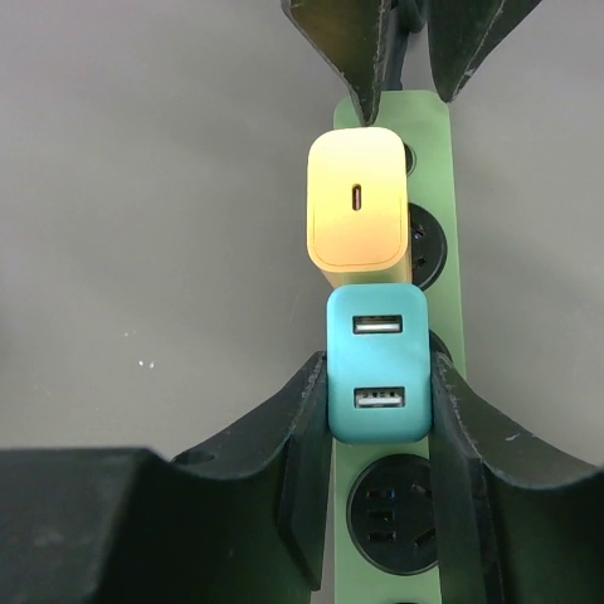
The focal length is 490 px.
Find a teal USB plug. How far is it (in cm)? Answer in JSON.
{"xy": [378, 332], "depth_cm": 13.3}
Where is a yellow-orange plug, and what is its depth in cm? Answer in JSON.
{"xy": [359, 229], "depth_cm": 13.5}
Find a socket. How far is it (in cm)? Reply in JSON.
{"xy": [389, 510], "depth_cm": 15.4}
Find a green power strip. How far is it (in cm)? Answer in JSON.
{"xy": [414, 113], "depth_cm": 18.8}
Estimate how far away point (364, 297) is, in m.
0.134
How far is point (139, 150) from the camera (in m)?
0.235
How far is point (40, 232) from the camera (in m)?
0.231
